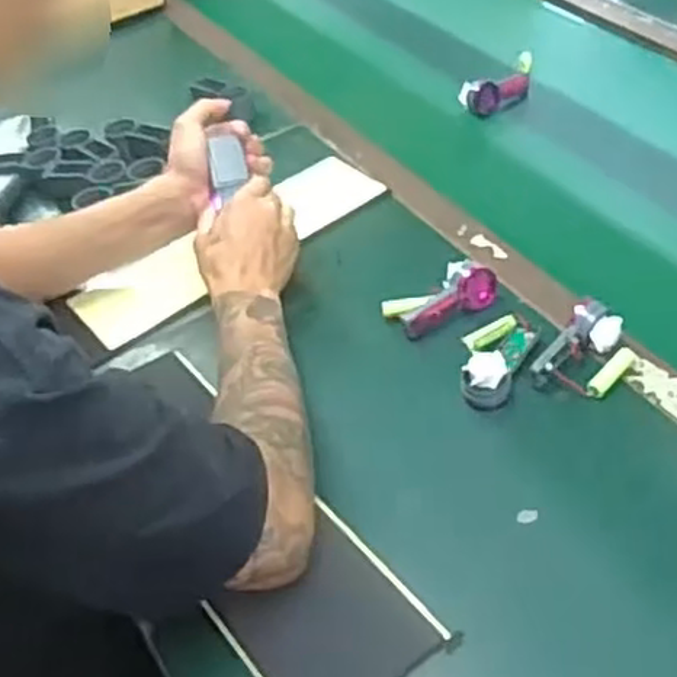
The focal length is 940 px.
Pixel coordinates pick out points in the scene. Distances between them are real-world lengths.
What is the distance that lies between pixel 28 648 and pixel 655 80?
93.9 cm

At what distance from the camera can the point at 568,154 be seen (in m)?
1.048

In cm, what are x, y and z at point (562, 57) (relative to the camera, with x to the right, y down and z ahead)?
(29.5, -36.9, 120.1)

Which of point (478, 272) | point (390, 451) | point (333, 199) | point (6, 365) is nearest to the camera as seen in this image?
point (6, 365)

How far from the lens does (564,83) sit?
116.9 centimetres

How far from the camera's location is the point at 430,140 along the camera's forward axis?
113.3 centimetres

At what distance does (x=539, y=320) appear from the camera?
807 millimetres

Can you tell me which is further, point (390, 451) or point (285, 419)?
point (390, 451)

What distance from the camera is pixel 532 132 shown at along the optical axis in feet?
3.574

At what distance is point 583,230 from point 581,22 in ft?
1.423

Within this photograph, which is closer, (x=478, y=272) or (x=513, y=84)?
(x=478, y=272)

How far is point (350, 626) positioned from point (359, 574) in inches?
1.44

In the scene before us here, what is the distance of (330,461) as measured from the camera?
0.760 m

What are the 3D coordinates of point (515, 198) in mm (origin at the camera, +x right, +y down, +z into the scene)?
(196, -155, 1025)

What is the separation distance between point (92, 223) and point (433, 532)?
450mm

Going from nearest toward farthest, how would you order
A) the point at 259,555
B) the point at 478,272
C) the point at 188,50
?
the point at 259,555 → the point at 478,272 → the point at 188,50

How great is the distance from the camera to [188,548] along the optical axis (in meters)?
0.670

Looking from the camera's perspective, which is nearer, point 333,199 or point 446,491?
point 446,491

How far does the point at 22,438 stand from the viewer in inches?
21.08

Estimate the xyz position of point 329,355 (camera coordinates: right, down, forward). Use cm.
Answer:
(-0.7, 1.5, 84.8)

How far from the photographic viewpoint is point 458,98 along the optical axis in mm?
1134

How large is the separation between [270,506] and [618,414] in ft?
0.932

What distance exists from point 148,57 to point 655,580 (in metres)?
1.109
